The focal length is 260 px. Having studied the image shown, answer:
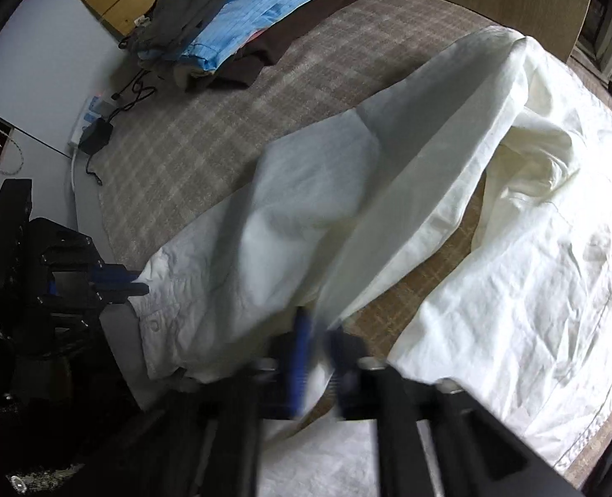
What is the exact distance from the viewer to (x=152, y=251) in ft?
0.638

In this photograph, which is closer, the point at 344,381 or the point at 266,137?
the point at 344,381

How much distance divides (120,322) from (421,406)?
0.255 m

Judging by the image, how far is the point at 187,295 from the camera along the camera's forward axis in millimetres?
177

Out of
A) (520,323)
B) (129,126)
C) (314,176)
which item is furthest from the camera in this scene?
(129,126)

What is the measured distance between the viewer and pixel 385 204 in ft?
0.471

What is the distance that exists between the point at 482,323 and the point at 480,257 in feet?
0.122

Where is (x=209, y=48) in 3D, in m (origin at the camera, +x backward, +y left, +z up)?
(-0.164, 0.087, 0.175)

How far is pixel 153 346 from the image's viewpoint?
6.97 inches

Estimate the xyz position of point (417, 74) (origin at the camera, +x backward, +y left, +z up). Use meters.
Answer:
(-0.159, -0.088, 0.142)

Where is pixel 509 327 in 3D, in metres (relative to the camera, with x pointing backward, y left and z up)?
(-0.109, -0.116, -0.046)

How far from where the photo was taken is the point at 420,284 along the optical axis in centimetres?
13.1

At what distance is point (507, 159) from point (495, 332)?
0.121 m

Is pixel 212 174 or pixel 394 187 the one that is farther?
pixel 212 174

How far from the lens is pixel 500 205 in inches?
5.04

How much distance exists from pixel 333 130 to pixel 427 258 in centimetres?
11.6

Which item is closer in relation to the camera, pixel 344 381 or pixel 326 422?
pixel 344 381

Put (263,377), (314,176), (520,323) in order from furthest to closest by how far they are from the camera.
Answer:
(314,176), (520,323), (263,377)

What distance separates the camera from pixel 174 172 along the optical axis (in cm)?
21.3

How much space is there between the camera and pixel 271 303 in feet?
0.499

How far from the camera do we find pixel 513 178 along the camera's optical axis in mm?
130

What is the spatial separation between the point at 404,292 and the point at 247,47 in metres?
0.267

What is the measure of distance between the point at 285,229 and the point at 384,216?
0.204 feet
